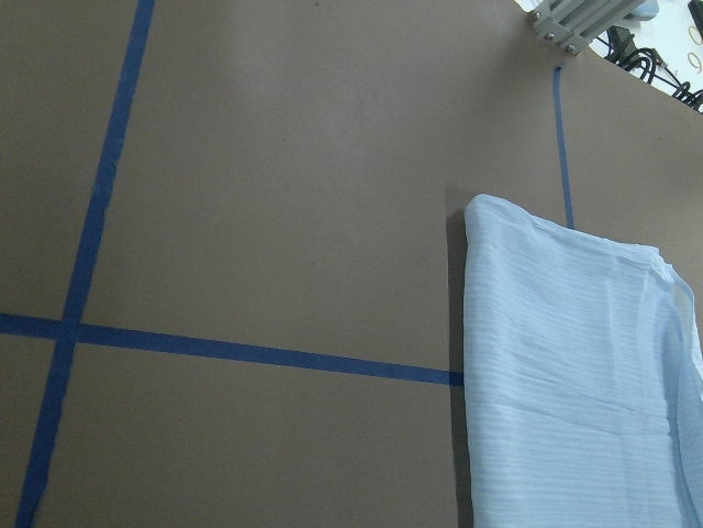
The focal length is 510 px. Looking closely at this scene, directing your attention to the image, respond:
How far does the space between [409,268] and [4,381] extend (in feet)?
0.836

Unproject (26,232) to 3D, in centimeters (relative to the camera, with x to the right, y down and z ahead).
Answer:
(-17.0, -1.8, 26.6)

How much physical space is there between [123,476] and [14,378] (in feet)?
0.233

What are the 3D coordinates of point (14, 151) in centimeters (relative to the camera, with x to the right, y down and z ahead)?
(-18.2, -6.2, 27.4)

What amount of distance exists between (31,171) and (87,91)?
0.199 ft

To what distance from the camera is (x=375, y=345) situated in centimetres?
34.7

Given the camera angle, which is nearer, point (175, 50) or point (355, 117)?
point (175, 50)

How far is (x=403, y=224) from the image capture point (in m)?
0.389

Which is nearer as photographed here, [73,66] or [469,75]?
[73,66]

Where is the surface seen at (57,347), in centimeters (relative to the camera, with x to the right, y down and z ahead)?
(-14.9, 4.0, 25.8)

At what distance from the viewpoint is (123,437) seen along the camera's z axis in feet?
0.856

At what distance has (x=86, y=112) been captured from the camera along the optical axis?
11.74 inches

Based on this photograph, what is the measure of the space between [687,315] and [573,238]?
0.176 metres

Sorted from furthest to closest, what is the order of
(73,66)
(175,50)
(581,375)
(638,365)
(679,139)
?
1. (679,139)
2. (638,365)
3. (581,375)
4. (175,50)
5. (73,66)

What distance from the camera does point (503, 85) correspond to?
50.0 cm

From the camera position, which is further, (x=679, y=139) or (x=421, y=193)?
(x=679, y=139)

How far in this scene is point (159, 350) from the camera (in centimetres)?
28.1

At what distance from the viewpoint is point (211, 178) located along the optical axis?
324mm

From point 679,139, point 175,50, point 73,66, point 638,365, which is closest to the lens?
point 73,66

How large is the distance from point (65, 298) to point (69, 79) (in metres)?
0.132

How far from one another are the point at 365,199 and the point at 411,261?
0.057m

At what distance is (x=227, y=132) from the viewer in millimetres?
339

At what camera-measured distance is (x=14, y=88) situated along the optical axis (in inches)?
11.13
